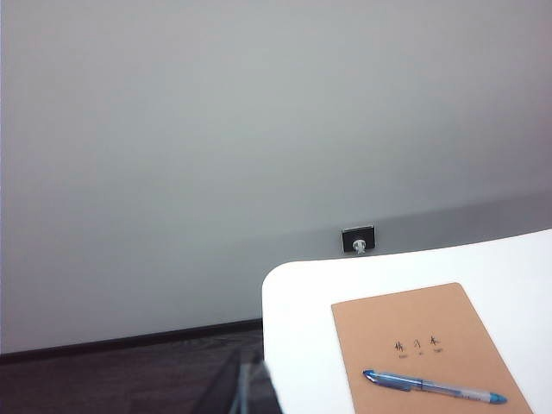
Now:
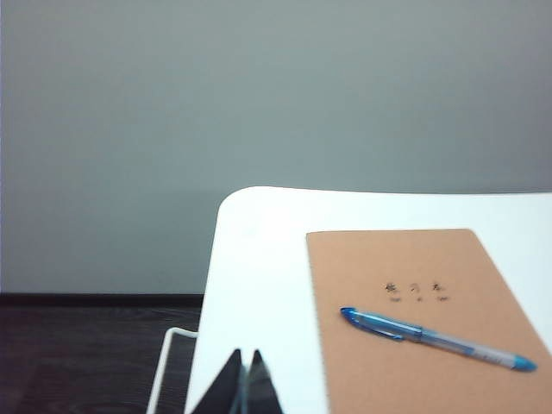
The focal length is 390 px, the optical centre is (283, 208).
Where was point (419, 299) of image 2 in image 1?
[420, 354]
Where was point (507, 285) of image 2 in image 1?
[486, 331]
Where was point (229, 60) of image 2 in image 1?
[245, 140]
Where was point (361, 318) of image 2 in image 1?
[378, 378]
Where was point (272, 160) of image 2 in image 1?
[295, 206]
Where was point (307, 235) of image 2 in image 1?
[332, 306]
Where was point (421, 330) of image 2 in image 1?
[422, 382]
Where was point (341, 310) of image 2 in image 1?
[364, 372]
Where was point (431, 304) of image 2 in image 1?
[430, 357]
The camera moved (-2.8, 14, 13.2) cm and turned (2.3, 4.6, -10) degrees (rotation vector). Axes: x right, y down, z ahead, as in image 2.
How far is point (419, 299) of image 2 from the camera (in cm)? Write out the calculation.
In image 1: (420, 354)
Lens distortion: small
With the camera's turn undone = (420, 354) rotated by (-2.3, -4.6, 10) degrees = (360, 388)
Shift in y = 388 - 299 = 89 px
Pixels from centre = 388 - 208 = 180 px
Depth = (focal length · move down - pixels from centre · move ahead) / shift = (390 · 14 - 180 · 13.2) / 89 = (5460 - 2376) / 89 = 3084 / 89 = 34.7 cm
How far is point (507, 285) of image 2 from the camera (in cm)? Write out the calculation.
In image 1: (486, 331)
Lens distortion: small
With the camera's turn undone = (486, 331) rotated by (-2.3, -4.6, 10) degrees = (426, 374)
Shift in y = 374 - 285 = 89 px
Pixels from centre = 374 - 208 = 166 px
Depth = (focal length · move down - pixels from centre · move ahead) / shift = (390 · 14 - 166 · 13.2) / 89 = (5460 - 2191.2) / 89 = 3268.8 / 89 = 36.7 cm
